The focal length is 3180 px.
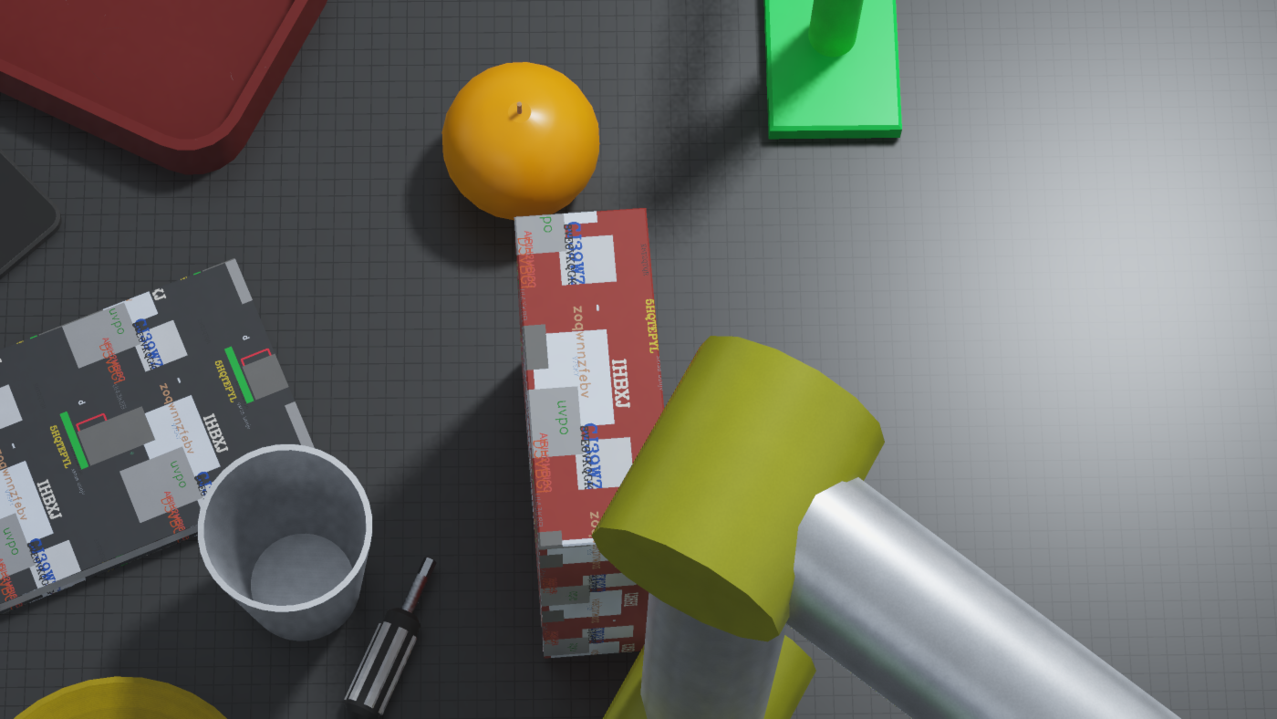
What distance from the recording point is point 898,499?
1.66m

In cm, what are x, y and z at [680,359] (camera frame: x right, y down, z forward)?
(2.3, 0.0, 168.8)

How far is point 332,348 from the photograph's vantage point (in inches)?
66.40

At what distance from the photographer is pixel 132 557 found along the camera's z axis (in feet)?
5.40

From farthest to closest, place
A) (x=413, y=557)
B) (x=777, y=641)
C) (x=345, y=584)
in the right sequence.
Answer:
1. (x=413, y=557)
2. (x=345, y=584)
3. (x=777, y=641)

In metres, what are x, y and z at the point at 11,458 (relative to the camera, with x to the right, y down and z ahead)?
(-0.325, 0.051, 1.645)

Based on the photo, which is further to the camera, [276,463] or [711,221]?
[711,221]

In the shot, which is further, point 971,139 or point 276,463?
point 971,139

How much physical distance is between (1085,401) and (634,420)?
12.97 inches

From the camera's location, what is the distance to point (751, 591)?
3.610 feet

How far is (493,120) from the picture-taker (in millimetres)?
1650

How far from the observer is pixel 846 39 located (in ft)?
5.62

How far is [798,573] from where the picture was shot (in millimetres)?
1114

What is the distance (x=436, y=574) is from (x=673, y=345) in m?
0.18

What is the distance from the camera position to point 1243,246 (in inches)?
67.52

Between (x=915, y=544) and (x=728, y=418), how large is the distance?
3.15 inches

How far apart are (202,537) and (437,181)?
10.87 inches
